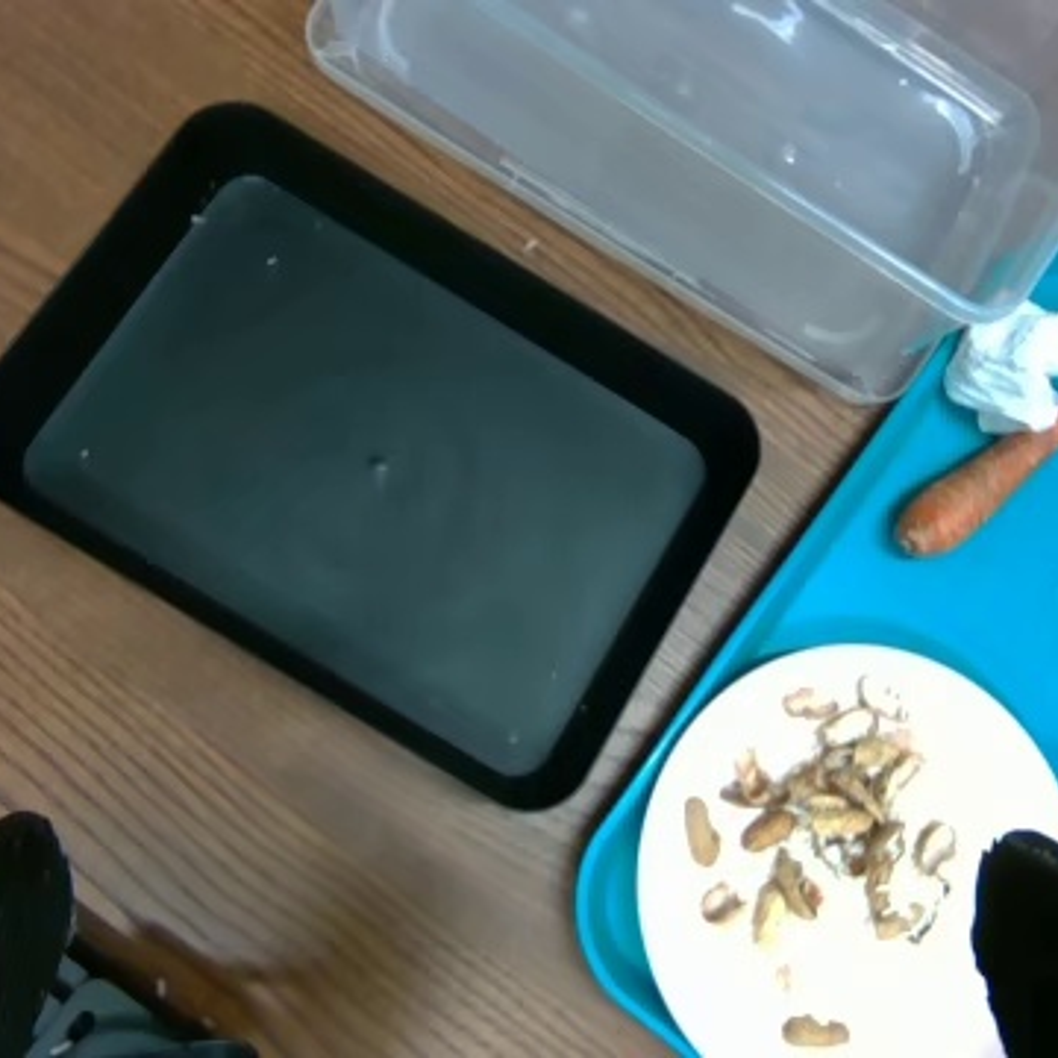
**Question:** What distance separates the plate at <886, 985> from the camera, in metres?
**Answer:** Its depth is about 0.383m.

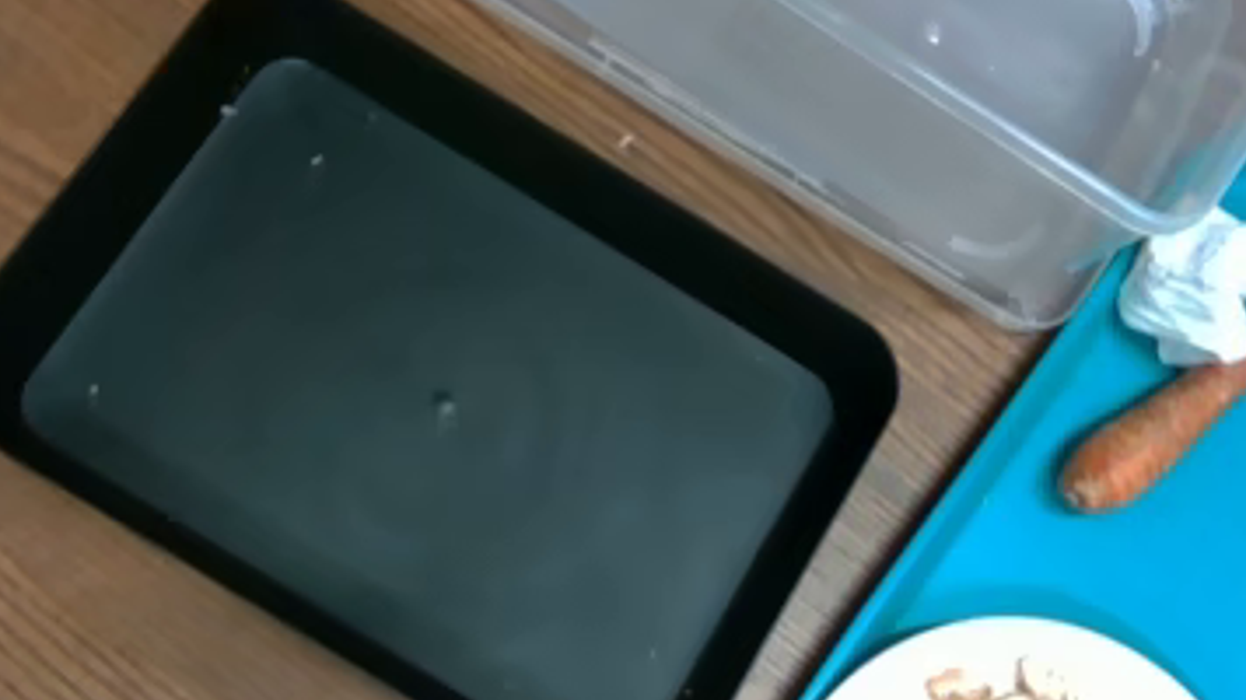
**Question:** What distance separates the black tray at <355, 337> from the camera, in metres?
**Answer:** Its depth is about 0.399m.

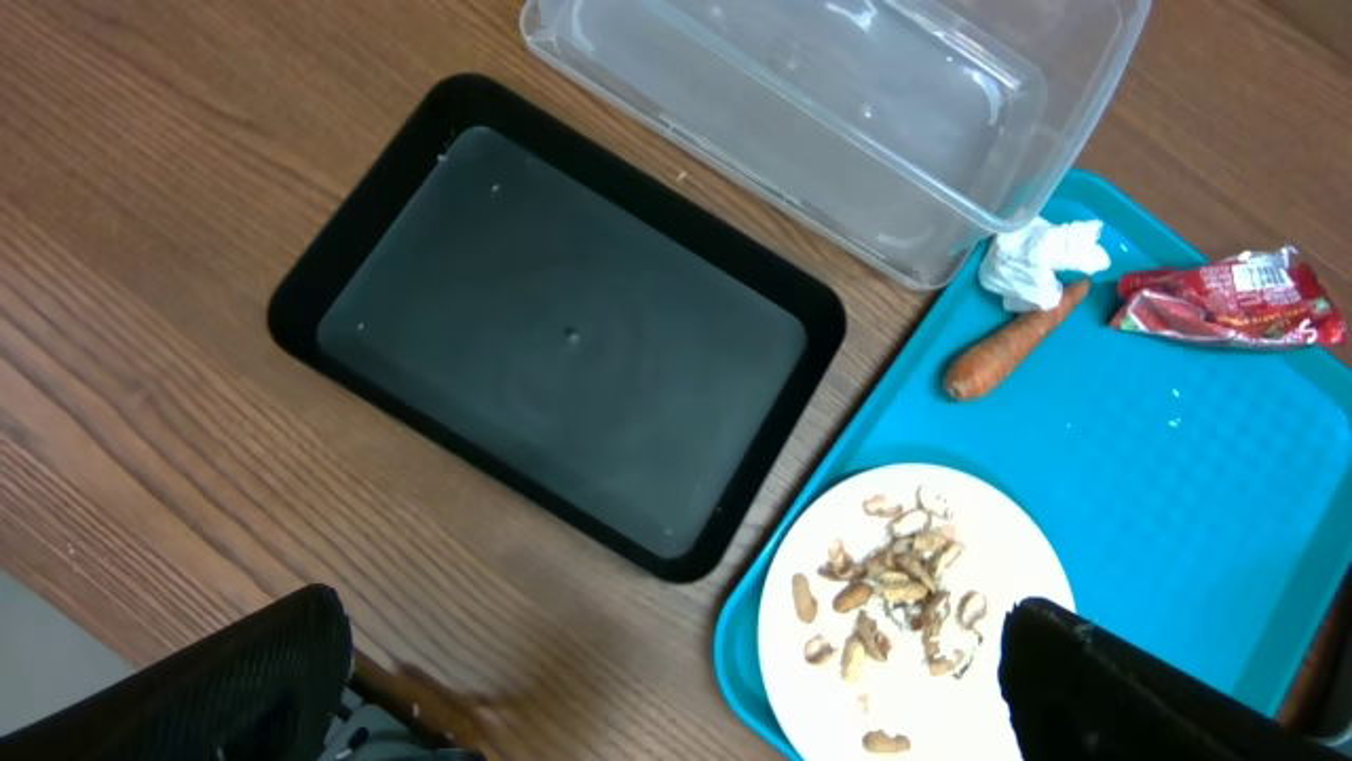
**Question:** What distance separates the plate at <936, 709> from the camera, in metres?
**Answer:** Its depth is about 0.383m.

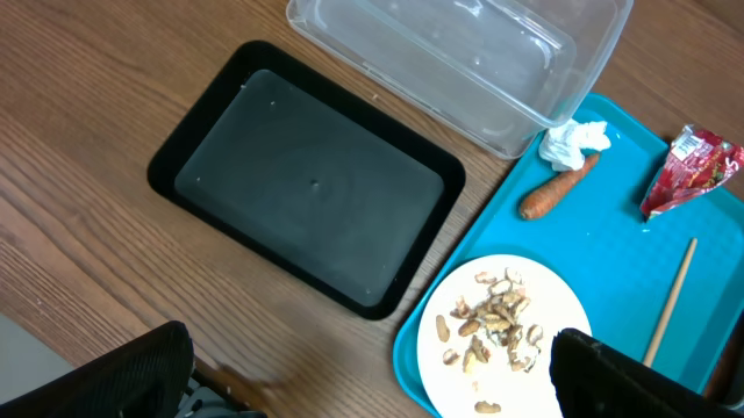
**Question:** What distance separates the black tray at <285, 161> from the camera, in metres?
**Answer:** Its depth is about 0.399m.

